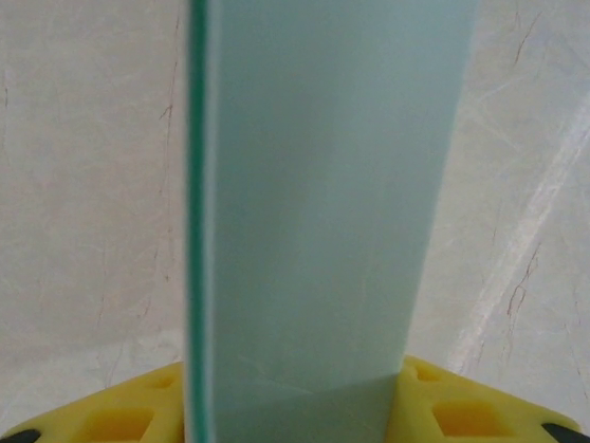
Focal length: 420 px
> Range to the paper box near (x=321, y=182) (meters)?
0.065 m
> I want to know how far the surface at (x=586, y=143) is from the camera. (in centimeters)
15.5 cm
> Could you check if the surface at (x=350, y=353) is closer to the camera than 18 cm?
Yes
